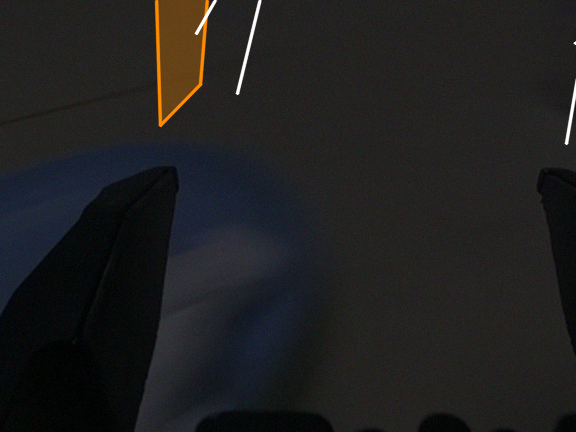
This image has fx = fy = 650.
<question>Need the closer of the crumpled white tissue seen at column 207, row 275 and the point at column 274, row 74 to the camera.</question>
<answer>the crumpled white tissue seen at column 207, row 275</answer>
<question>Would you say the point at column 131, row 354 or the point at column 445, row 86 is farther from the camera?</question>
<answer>the point at column 445, row 86</answer>
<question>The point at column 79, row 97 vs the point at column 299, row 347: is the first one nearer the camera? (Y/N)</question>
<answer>N</answer>
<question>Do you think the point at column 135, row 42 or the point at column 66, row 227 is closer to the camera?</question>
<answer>the point at column 66, row 227</answer>
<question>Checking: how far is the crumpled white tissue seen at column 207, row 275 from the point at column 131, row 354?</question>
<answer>4.4 inches</answer>
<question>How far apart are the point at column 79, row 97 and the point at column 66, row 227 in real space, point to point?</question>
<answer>7.4 inches</answer>
